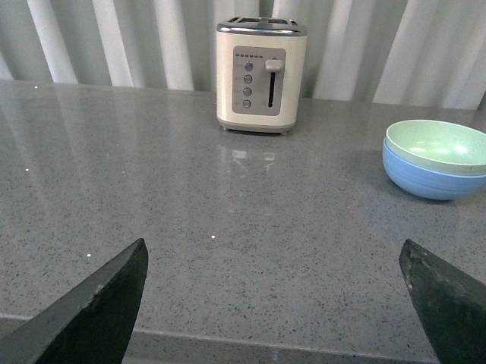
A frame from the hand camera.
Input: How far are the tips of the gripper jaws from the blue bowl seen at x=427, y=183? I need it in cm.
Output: 34.9
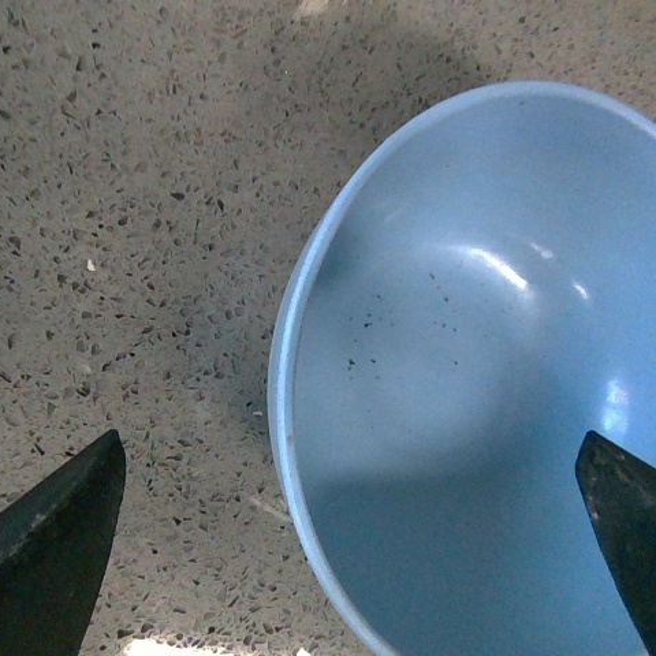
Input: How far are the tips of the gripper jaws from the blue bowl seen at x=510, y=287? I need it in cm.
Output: 10.6
